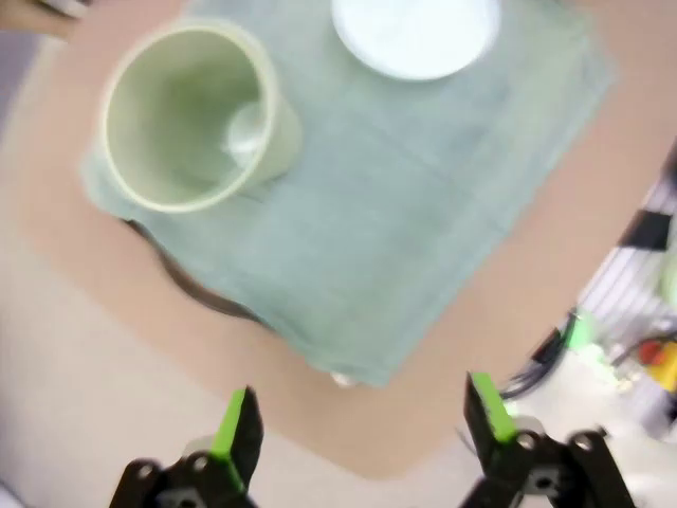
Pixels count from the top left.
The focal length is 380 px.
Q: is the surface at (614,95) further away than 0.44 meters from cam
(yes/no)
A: no
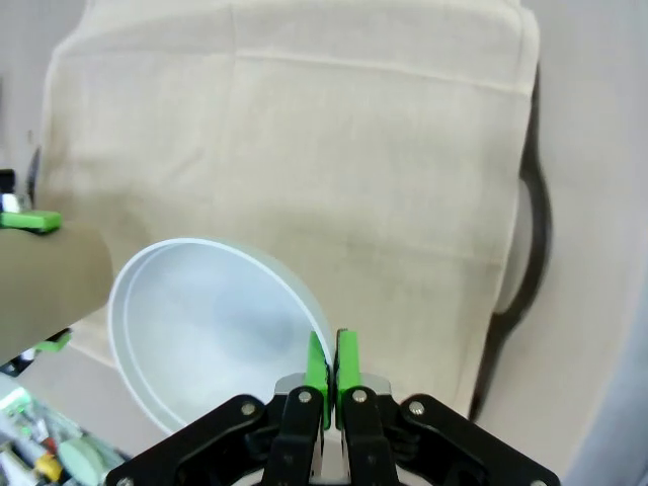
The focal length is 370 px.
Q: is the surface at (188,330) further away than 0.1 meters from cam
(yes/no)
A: yes
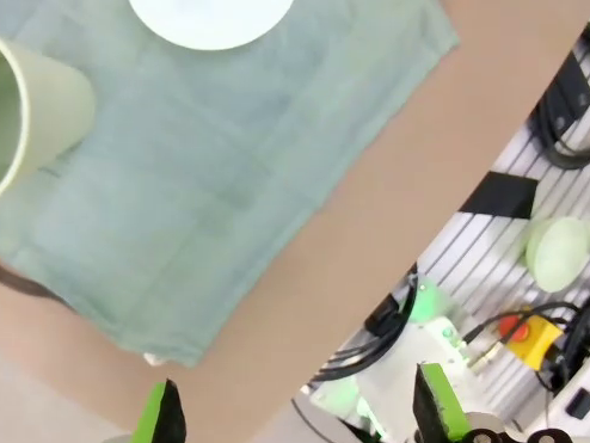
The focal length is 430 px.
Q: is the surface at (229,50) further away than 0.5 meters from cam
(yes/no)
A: no
